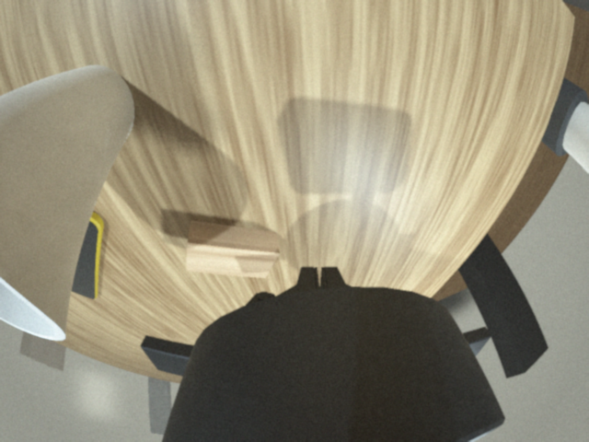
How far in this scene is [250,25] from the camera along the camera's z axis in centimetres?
6.9

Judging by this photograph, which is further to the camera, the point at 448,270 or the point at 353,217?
the point at 448,270

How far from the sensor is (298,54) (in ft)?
0.270

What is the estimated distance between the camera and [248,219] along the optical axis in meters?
0.151

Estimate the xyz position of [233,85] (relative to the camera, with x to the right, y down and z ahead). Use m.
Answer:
(-0.027, -0.060, 0.088)

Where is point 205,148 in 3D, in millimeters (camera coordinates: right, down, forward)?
(-45, -37, 108)

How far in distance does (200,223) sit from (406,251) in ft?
0.663

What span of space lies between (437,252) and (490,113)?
0.184 m

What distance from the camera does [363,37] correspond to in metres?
0.078

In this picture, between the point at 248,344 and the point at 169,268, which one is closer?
the point at 248,344

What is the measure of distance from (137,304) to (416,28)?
1.116ft

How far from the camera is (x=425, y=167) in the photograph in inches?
5.63

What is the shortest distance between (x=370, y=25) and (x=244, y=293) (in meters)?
0.238

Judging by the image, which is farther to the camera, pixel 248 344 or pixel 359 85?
pixel 359 85

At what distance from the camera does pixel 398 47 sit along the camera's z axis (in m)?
0.082

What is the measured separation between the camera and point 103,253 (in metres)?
0.147

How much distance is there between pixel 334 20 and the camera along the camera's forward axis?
7.2 centimetres
